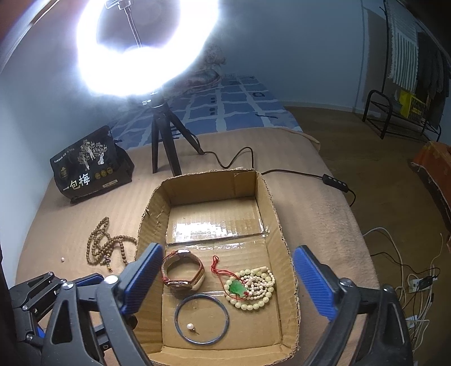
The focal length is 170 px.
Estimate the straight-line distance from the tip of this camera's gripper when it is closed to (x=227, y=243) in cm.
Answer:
12.6

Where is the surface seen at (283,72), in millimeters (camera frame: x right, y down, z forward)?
(509, -1096, 1210)

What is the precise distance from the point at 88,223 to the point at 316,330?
0.484 m

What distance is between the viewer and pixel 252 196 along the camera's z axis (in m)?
0.301

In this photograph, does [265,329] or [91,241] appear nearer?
[265,329]

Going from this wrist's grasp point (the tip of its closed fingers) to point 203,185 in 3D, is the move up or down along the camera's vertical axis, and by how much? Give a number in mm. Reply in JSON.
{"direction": "up", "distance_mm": 52}

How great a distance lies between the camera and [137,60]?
187 millimetres

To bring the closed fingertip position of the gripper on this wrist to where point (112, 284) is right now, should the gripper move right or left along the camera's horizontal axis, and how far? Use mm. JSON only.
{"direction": "left", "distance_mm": 56}

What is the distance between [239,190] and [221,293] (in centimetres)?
16.7

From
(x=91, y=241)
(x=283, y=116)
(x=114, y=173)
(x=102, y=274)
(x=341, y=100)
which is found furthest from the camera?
(x=341, y=100)

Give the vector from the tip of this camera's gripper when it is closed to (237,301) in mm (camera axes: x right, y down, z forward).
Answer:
(12, 96, 58)

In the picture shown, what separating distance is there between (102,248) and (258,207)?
299 millimetres

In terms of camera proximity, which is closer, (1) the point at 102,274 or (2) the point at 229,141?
(1) the point at 102,274

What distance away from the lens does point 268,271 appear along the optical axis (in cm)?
21.3

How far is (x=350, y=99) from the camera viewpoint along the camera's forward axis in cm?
127.9

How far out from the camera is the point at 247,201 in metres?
0.296

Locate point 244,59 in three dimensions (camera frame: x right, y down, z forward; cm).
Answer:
(14.4, -115.0, 112.9)

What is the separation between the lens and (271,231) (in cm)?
22.4

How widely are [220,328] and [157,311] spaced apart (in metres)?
0.085

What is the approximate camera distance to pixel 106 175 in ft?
1.124

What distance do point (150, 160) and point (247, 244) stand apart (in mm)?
348

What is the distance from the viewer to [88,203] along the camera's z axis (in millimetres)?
352

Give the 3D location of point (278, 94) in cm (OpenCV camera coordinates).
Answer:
(48.8, -94.5, 137.7)

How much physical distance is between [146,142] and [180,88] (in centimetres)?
56.4

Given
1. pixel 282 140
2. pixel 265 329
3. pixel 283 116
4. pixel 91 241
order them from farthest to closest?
pixel 283 116 > pixel 282 140 > pixel 91 241 > pixel 265 329

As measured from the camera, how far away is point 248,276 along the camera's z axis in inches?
8.24

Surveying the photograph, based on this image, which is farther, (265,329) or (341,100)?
(341,100)
